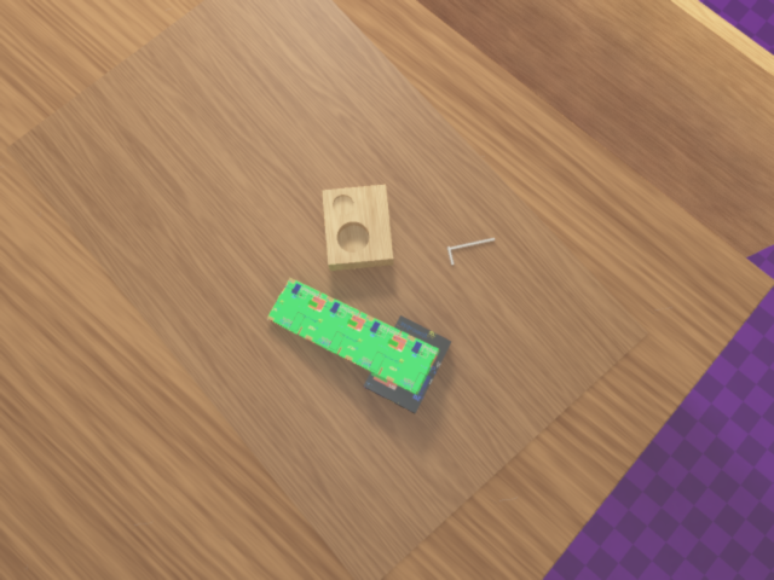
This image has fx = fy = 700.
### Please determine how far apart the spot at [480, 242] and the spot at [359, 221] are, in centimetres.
~14.7 centimetres

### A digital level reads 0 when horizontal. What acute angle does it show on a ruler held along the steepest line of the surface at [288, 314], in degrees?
~11 deg

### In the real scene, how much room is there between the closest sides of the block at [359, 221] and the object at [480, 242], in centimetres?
~6.6 centimetres

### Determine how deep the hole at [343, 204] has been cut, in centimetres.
~0.6 centimetres

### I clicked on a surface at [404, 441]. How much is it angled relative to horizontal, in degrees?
~0 deg

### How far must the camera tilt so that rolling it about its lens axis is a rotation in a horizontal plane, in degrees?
~11 deg

